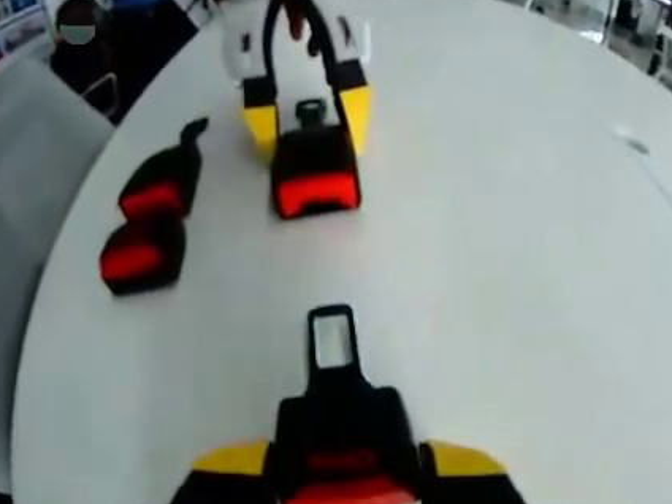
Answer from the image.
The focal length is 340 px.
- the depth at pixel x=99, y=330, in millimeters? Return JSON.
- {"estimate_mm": 167}
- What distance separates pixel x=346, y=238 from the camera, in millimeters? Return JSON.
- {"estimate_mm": 187}
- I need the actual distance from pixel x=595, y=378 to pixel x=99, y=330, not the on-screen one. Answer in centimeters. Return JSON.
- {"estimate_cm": 28}
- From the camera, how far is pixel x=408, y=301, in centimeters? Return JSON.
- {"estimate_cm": 16}
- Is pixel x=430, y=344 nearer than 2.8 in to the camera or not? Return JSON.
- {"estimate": false}
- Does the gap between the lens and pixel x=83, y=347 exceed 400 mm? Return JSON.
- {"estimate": false}
